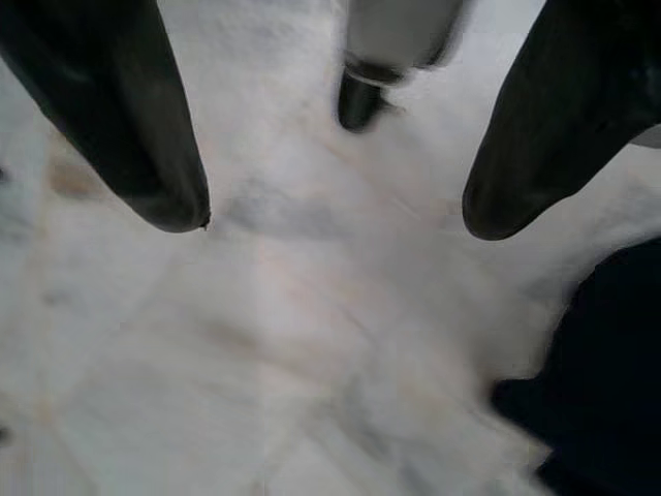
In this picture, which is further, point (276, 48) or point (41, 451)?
point (41, 451)

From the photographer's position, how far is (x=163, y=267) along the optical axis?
64.9 centimetres

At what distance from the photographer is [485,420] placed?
25.79 inches

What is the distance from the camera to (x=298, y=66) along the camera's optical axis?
60.2 cm

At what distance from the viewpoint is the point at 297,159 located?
618 millimetres

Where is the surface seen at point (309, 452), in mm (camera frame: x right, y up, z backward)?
(-31, -310, -654)

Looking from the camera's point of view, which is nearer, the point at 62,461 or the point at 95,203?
the point at 95,203

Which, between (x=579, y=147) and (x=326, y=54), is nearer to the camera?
(x=579, y=147)

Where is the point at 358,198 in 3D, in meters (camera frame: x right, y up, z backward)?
(0.045, 0.086, -0.622)

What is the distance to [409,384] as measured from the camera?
64.8cm

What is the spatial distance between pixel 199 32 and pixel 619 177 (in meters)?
0.67

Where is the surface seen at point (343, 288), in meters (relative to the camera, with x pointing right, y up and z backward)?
(0.022, -0.050, -0.646)

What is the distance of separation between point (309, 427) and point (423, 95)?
536mm

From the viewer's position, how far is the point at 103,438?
0.78 m

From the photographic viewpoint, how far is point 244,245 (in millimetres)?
634

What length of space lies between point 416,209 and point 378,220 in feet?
0.20

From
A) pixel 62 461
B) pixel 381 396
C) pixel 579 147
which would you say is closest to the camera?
pixel 579 147

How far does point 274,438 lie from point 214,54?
1.951 ft

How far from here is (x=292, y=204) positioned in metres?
0.62

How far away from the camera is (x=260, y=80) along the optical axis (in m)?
0.60

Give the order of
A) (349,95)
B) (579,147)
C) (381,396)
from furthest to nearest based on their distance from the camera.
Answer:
(381,396)
(349,95)
(579,147)

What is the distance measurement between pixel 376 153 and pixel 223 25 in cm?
28.8

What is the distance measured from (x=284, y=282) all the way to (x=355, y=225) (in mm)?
143
